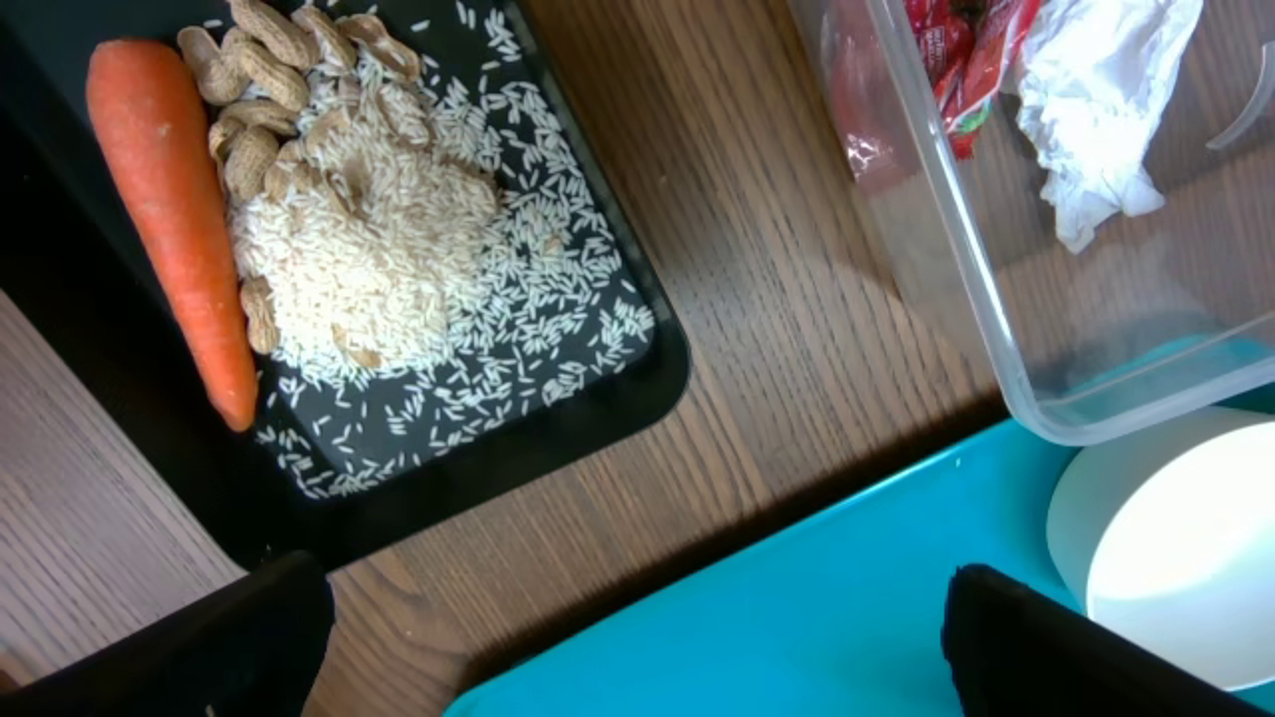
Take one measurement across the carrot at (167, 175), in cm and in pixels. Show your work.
Real size: about 13.4 cm
Edges: (123, 41), (250, 425)
Size in pixels = sqrt((250 - 123)^2 + (425 - 41)^2) = 404 px
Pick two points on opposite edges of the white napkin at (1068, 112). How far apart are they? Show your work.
Real size: about 4.6 cm
Edges: (1023, 104), (1154, 129)
Size in pixels = sqrt((1154 - 1023)^2 + (129 - 104)^2) = 133 px
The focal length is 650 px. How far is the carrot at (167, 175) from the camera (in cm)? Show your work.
Distance from the camera = focal length * real size / size in pixels = 650 * 13.4 / 404 = 21.6 cm
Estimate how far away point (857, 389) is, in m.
0.27
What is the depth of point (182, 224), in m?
0.21
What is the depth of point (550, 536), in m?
0.29
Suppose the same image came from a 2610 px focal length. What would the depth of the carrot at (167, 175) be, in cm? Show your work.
Distance from the camera = focal length * real size / size in pixels = 2610 * 13.4 / 404 = 86.6 cm
